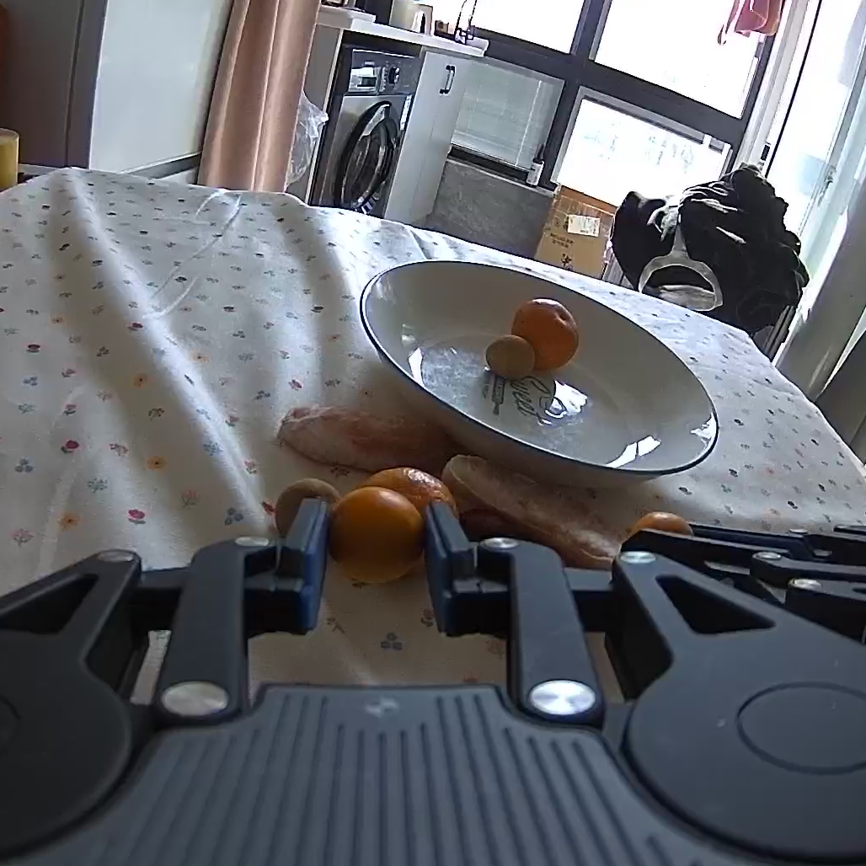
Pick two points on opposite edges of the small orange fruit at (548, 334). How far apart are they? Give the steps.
True span ≈ 4.4 cm
Edge pixels: (527, 301), (566, 362)
Apparent span = √((566 − 527)² + (362 − 301)²) = 72 px
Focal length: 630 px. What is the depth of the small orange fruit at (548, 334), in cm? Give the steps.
Distance from the camera = focal length × true span / apparent span = 630 × 4.4 / 72 = 38.5 cm
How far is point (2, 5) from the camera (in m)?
0.822
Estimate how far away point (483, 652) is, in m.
0.200
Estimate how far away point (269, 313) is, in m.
0.365
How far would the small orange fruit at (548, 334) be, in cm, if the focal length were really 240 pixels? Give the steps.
Distance from the camera = focal length × true span / apparent span = 240 × 4.4 / 72 = 14.7 cm
